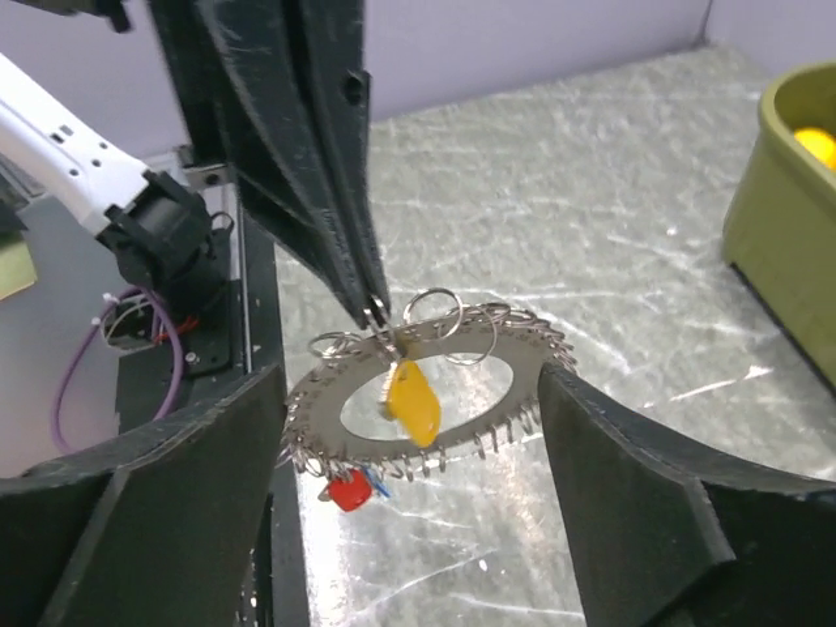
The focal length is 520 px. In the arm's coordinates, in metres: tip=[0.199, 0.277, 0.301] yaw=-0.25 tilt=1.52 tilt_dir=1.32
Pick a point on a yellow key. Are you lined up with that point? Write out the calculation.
Yellow key: pixel (414, 404)
Going straight down, the gripper lands at: (460, 570)
Offset right in the image ≈ -0.005 m
Offset up in the image ≈ 0.017 m
Image right, in the arm's axes = (cos(yaw), sin(yaw)) = (cos(-0.25), sin(-0.25)) = (0.969, -0.247)
Image up, in the arm's axes = (-sin(yaw), cos(yaw)) = (0.247, 0.969)
Move = offset right × image right + offset up × image up = -0.005 × (0.969, -0.247) + 0.017 × (0.247, 0.969) = (-0.001, 0.018) m
New position = tip + move = (0.199, 0.277) + (-0.001, 0.018) = (0.198, 0.295) m
Distance to move = √((-0.001)² + 0.018²) = 0.018 m
Lined up (within 0.02 m)? 0.018 < 0.02, so yes
